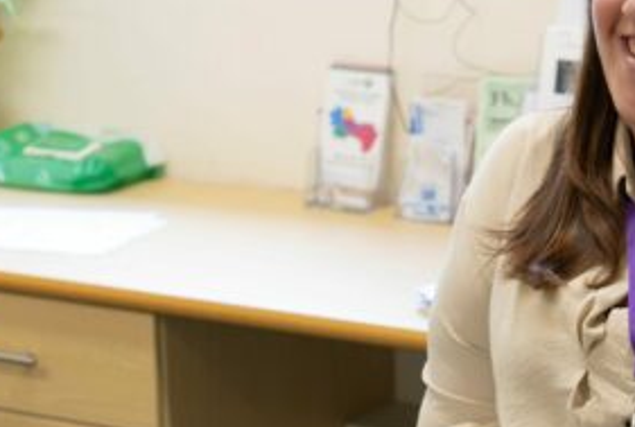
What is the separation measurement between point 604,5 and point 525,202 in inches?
8.4

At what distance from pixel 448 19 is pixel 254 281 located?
56 cm

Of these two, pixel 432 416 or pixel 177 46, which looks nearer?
pixel 432 416

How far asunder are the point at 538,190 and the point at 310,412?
1059mm

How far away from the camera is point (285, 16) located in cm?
310

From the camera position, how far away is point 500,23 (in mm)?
2922

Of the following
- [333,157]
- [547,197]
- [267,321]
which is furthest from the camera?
[333,157]

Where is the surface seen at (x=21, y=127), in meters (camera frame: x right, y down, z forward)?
(-0.46, -0.13, 3.28)

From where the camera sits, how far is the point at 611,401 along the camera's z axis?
1807 mm

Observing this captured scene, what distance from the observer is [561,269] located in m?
1.88

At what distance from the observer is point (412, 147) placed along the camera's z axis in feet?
9.60

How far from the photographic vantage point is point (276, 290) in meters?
2.58

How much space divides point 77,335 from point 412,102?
0.63 metres

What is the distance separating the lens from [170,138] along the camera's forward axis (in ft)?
10.6

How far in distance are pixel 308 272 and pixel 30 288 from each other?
0.35 m

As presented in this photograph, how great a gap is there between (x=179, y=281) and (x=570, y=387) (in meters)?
0.88

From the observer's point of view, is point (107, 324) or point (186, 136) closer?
point (107, 324)

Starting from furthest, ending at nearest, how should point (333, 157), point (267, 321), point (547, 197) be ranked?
1. point (333, 157)
2. point (267, 321)
3. point (547, 197)

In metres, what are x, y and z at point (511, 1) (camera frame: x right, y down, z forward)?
(0.27, -0.30, 2.90)

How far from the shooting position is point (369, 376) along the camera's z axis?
307 cm

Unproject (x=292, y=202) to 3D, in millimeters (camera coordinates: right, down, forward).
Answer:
(-36, -16, 3064)

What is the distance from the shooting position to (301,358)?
291cm

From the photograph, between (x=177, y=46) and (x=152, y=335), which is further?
(x=177, y=46)
